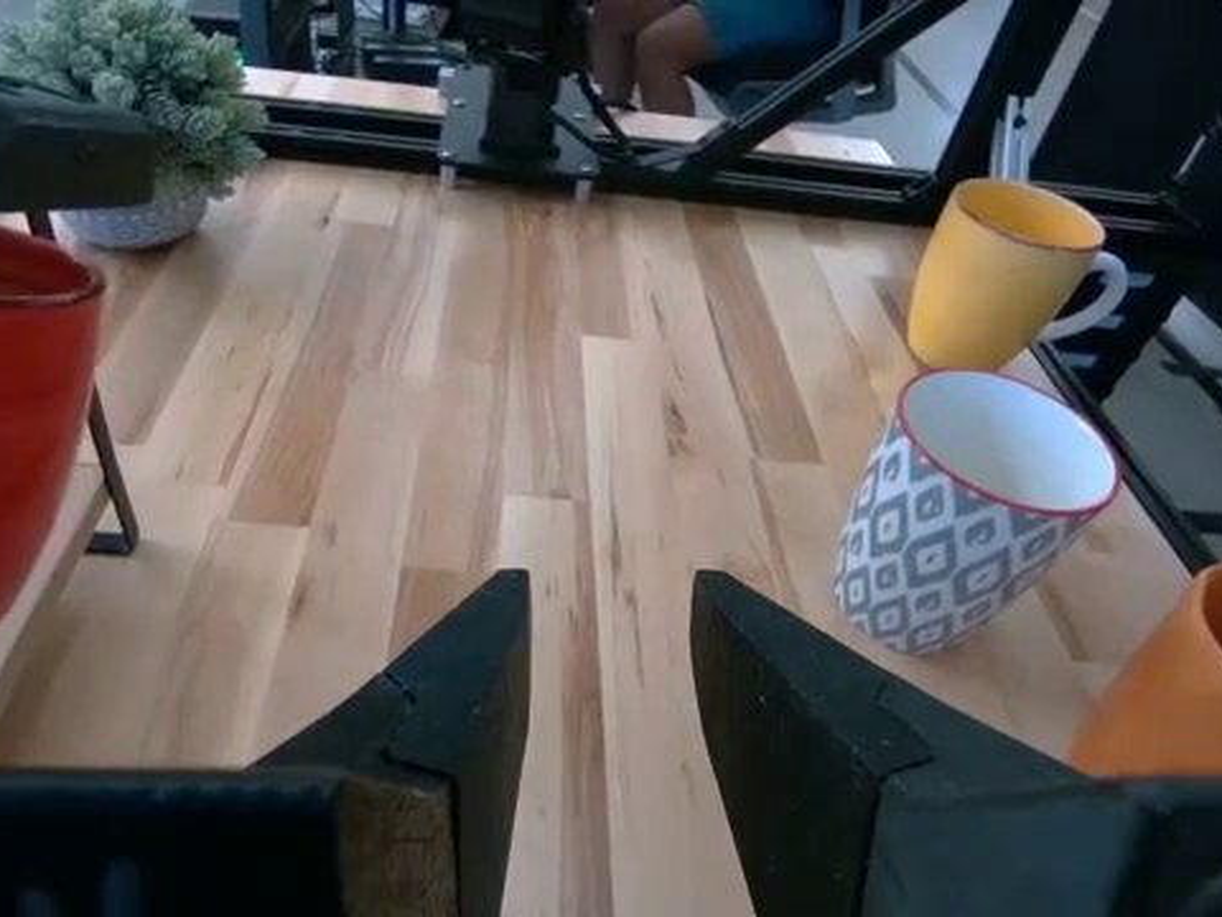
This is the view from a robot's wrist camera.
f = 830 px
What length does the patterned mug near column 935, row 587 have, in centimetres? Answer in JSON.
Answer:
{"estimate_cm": 12.5}
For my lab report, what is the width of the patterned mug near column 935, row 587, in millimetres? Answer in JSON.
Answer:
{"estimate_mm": 78}
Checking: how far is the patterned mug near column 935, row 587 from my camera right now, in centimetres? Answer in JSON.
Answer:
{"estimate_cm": 32.8}
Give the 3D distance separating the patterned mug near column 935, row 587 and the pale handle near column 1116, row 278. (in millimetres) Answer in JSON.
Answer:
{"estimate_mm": 305}
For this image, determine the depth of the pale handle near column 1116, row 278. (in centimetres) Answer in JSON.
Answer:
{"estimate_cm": 49.9}
